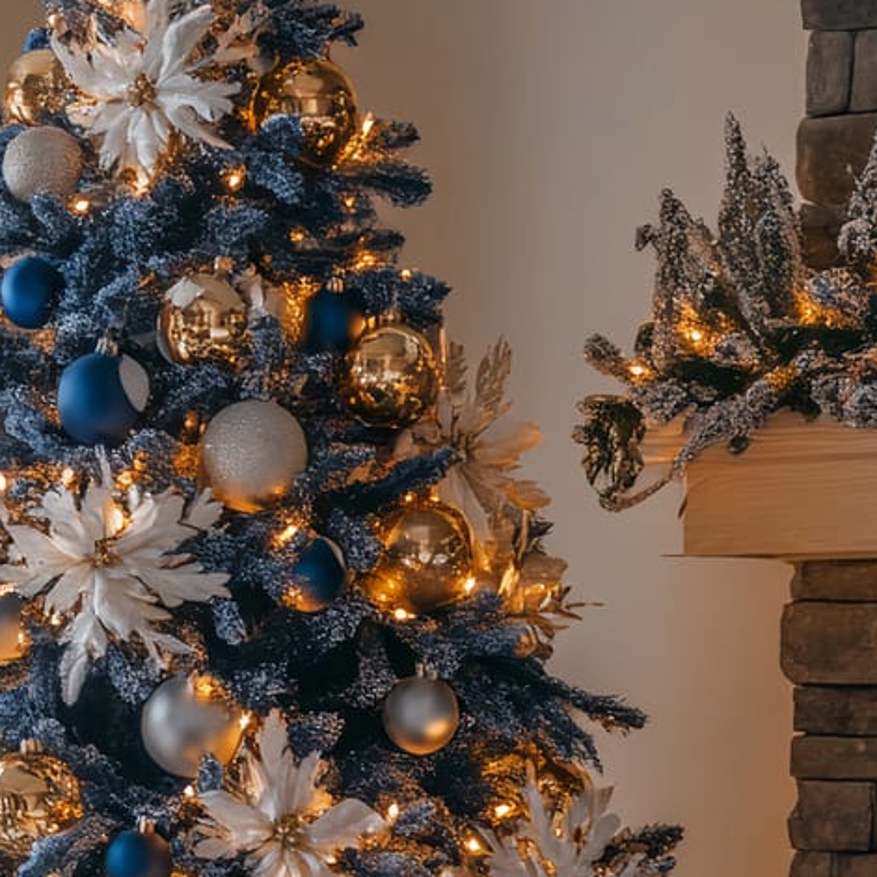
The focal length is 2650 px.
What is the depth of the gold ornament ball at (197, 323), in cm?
321.5
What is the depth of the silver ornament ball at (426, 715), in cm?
326.6
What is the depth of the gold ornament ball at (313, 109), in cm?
336.3
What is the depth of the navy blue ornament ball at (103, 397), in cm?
319.5
